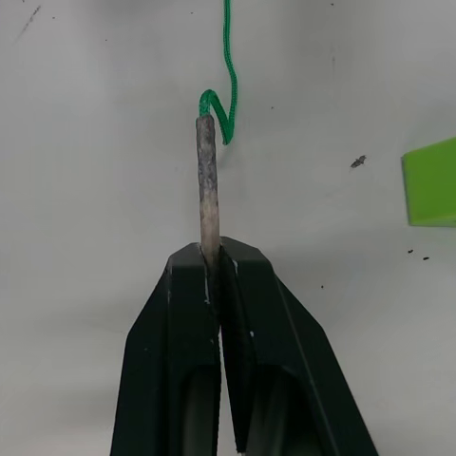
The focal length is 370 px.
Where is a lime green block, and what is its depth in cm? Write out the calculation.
Pixel: (441, 171)
Edges: (440, 142), (440, 225)
Apparent size = 225 − 142 = 83 px
True size ≈ 3.1 cm
Distance from the camera = focal length × true size ÷ apparent size = 370 × 3.1 ÷ 83 = 13.8 cm
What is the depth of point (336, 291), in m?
0.13
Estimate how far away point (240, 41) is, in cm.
16.0
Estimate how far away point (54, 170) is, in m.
0.15
